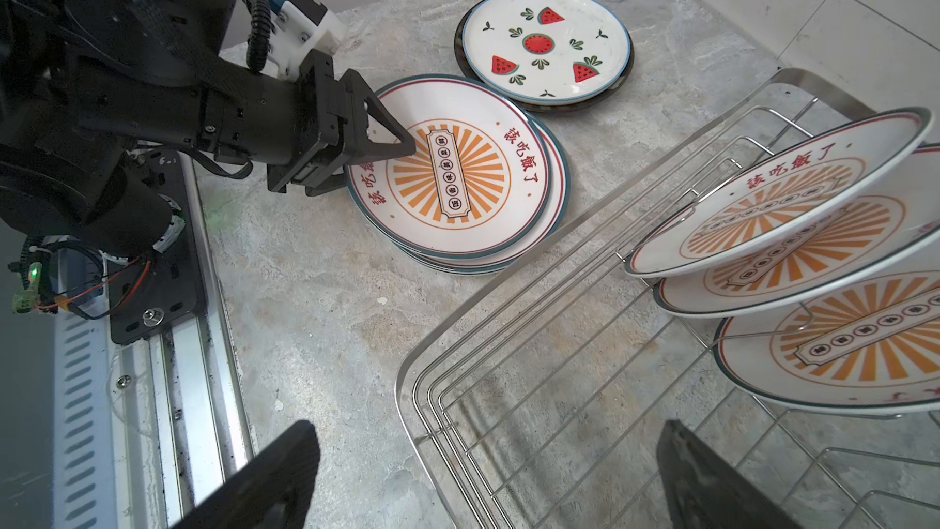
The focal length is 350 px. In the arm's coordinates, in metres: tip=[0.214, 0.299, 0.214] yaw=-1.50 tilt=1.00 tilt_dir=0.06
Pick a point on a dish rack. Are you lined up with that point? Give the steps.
Dish rack: pixel (542, 385)
Going straight down, the gripper lands at: (472, 454)
Offset right in the picture ~ 0.058 m
Offset up in the picture ~ 0.046 m
Picture right, in the arm's axes = (cos(yaw), sin(yaw)) = (cos(-1.50), sin(-1.50)) = (0.071, -0.997)
Picture up, in the arm's axes = (-sin(yaw), cos(yaw)) = (0.997, 0.071)
Move = offset right * picture right + offset up * picture up = 0.058 * (0.071, -0.997) + 0.046 * (0.997, 0.071) = (0.050, -0.055) m
New position = tip + move = (0.214, 0.299) + (0.050, -0.055) = (0.264, 0.244) m
Length of the move = sqrt(0.050**2 + (-0.055)**2) = 0.074 m
Lined up (within 0.02 m)? 0.074 >= 0.02, so no
